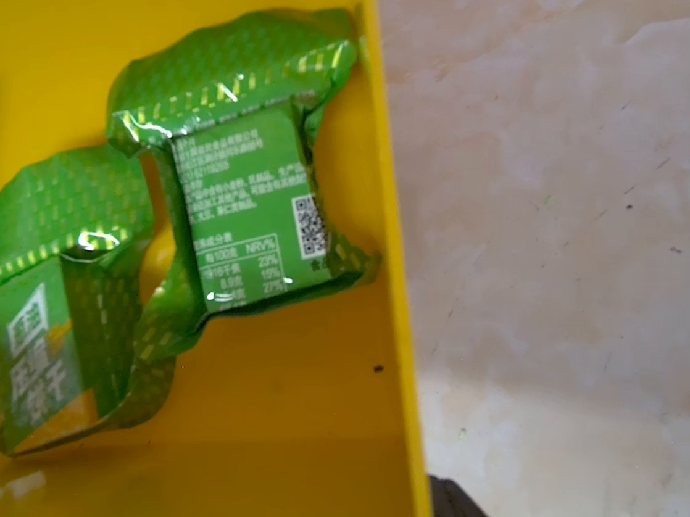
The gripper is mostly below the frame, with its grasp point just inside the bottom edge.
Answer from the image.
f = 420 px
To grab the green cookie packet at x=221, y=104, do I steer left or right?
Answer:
left
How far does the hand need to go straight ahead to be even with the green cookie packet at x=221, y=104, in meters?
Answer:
0.063 m
